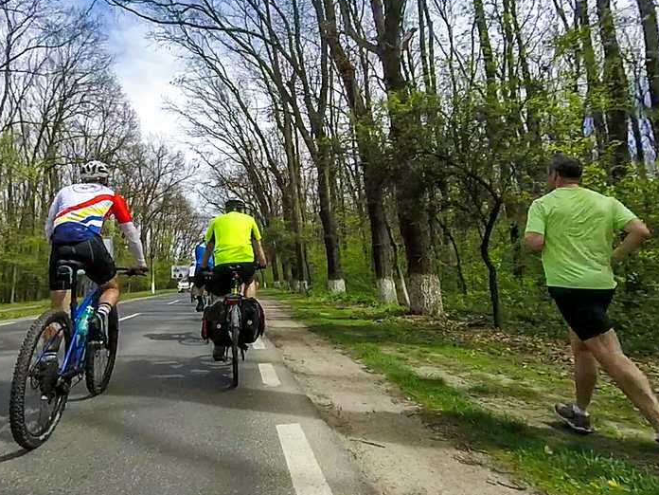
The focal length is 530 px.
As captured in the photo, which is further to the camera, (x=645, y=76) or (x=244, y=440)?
(x=645, y=76)

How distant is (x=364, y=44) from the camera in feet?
38.9

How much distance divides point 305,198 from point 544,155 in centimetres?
3145

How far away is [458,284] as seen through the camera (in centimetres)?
1731

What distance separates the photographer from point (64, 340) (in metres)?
3.84

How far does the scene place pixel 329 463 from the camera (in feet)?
10.6

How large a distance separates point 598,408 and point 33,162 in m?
30.4

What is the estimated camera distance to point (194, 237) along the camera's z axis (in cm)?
6860

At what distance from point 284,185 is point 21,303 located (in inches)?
648

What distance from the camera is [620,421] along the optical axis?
4197 millimetres

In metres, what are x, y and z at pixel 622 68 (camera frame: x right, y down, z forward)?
(5.86, -3.58, 10.59)

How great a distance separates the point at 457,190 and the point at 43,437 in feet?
26.3

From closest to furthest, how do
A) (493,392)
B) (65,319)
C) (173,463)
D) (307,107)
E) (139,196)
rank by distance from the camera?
(173,463) → (65,319) → (493,392) → (307,107) → (139,196)

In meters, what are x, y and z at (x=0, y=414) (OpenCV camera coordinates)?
(-2.62, 1.33, 4.28)

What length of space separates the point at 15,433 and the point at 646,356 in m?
7.58

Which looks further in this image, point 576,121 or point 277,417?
point 576,121

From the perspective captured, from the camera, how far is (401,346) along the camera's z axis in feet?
26.5

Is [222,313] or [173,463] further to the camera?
[222,313]

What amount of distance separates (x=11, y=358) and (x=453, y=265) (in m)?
13.8

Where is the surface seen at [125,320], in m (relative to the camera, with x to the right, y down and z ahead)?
(-4.99, 1.76, 13.07)

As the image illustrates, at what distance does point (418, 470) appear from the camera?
10.3ft

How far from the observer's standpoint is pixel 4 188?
32508mm

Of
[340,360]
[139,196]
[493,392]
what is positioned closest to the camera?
[493,392]
